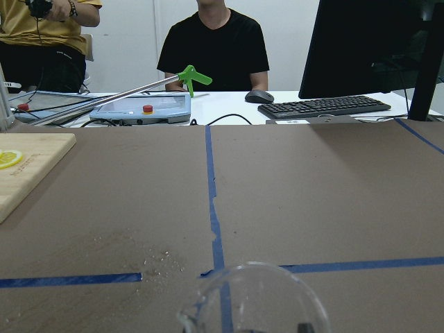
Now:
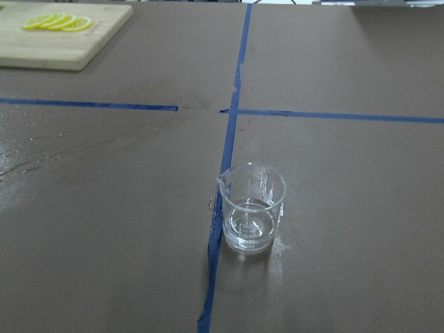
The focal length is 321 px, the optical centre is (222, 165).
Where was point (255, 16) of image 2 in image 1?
[216, 139]
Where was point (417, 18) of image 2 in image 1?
[376, 134]
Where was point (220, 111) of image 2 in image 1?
[201, 275]
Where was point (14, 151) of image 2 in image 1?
out of view
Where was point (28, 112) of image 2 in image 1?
out of view
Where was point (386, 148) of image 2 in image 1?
[432, 313]
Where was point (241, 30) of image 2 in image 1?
[204, 156]
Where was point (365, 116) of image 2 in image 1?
[385, 262]
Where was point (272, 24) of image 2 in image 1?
[237, 147]
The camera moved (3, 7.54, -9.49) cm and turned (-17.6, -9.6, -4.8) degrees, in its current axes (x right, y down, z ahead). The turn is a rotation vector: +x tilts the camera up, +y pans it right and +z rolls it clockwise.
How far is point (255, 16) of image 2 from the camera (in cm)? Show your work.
Match in image 1: (216, 139)
Lens distortion: small
Without the rotation = (216, 139) rotated by (17.6, 9.6, 4.8) degrees = (279, 35)
Shift in x = 279 − 255 = 24 px
Pixels from centre = 279 − 222 = 57 px
Depth = (focal length × move right − pixels from centre × move ahead) ÷ shift = (321 × 3 − 57 × (-9.49)) ÷ 24 = (963 − (-540.93)) ÷ 24 = 1503.93 ÷ 24 = 62.7 cm
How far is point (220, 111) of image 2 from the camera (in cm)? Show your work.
Match in image 1: (201, 275)
Lens distortion: small
Without the rotation = (201, 275) rotated by (17.6, 9.6, 4.8) degrees = (250, 173)
Shift in y = 173 − 111 = 62 px
Pixels from centre = 173 − 165 = 8 px
Depth = (focal length × move down − pixels from centre × move ahead) ÷ shift = (321 × 7.54 − 8 × (-9.49)) ÷ 62 = (2420.34 − (-75.92)) ÷ 62 = 2496.26 ÷ 62 = 40.3 cm
